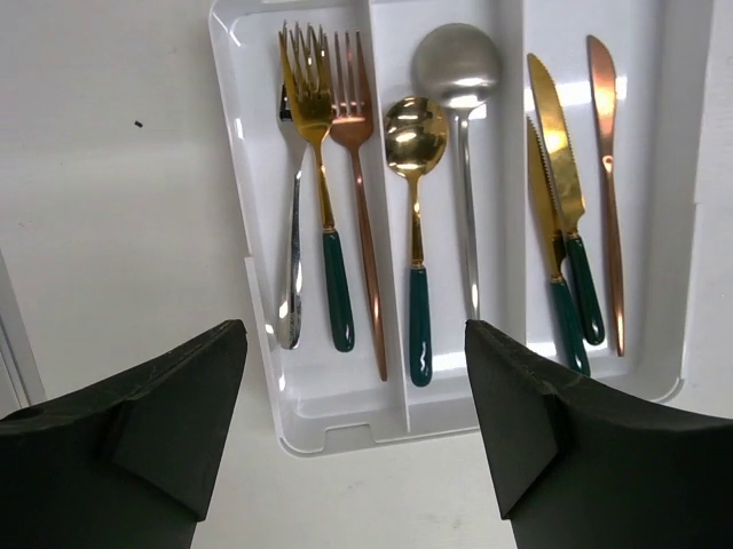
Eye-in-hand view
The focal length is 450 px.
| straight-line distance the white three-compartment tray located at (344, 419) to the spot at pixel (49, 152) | 10 inches |
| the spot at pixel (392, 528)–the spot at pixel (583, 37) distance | 15 inches |
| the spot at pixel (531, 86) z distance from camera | 11 inches |
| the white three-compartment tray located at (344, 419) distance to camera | 12 inches |
